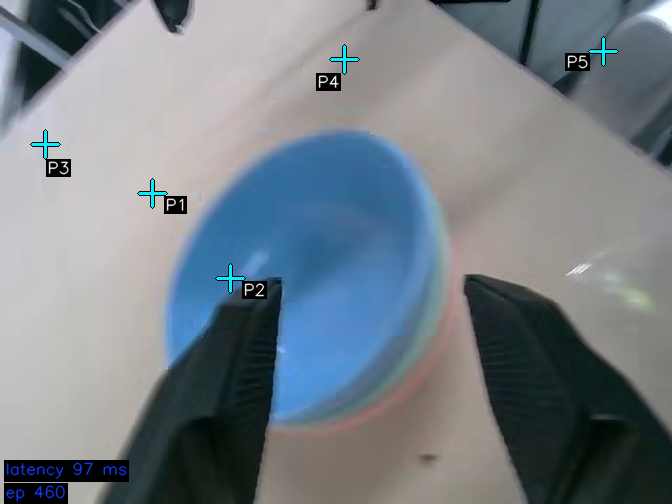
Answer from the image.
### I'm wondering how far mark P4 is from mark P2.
~20.1 centimetres

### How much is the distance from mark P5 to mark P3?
That's roughly 63.9 centimetres.

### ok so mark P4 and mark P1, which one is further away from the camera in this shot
Mark P1 sits farther back.

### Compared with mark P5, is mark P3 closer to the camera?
no

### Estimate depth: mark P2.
Maybe 24.9 centimetres.

